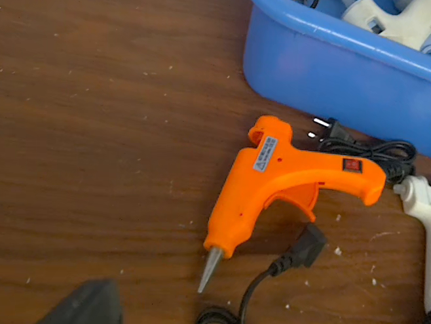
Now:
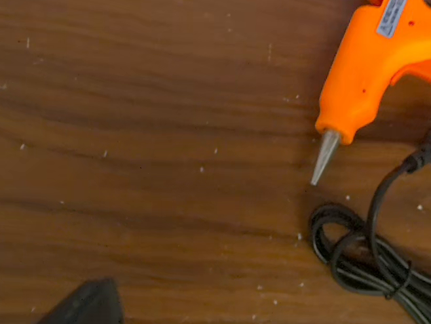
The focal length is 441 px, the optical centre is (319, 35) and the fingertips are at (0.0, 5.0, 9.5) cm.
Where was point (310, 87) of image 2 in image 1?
[202, 213]
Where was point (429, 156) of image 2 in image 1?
[287, 262]
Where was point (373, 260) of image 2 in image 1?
out of view
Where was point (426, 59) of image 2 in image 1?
[291, 186]
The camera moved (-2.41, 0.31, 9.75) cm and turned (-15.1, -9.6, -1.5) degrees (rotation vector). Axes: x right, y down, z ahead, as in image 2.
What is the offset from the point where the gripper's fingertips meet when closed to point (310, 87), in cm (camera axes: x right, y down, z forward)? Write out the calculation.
In image 1: (202, 213)
Lens distortion: small
Without the rotation = (202, 213) rotated by (15.1, 9.6, 1.5) degrees = (281, 83)
Parallax in x = 281 - 310 = -29 px
Pixels from centre = 281 - 319 = -38 px
Depth = (focal length * move right - pixels from centre * move ahead) / parallax = (441 * (-2.41) - (-38) * 9.75) / (-29) = (-1062.81 - (-370.5)) / (-29) = -692.31 / (-29) = 23.9 cm
Right of the camera: about -0.5 cm
Down from the camera: about 2.6 cm
Offset = (right, down, depth) - fingertips = (-0.5, 2.6, 23.9) - (0.0, 5.0, 9.5) = (-0.5, -2.4, 14.4) cm
Would closing now pinch that exact spot? no
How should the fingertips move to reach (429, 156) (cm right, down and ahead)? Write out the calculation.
In image 1: (287, 262)
Lens distortion: small
Without the rotation = (287, 262) rotated by (15.1, 9.6, 1.5) degrees = (357, 130)
Parallax in x = 357 - 429 = -72 px
Pixels from centre = 357 - 319 = 38 px
Depth = (focal length * move right - pixels from centre * move ahead) / parallax = (441 * (-2.41) - 38 * 9.75) / (-72) = (-1062.81 - 370.5) / (-72) = -1433.31 / (-72) = 19.9 cm
Right of the camera: about 4.9 cm
Down from the camera: about 5.0 cm
Offset = (right, down, depth) - fingertips = (4.9, 5.0, 19.9) - (0.0, 5.0, 9.5) = (4.9, 0.0, 10.4) cm
Would closing now pinch that exact spot? no
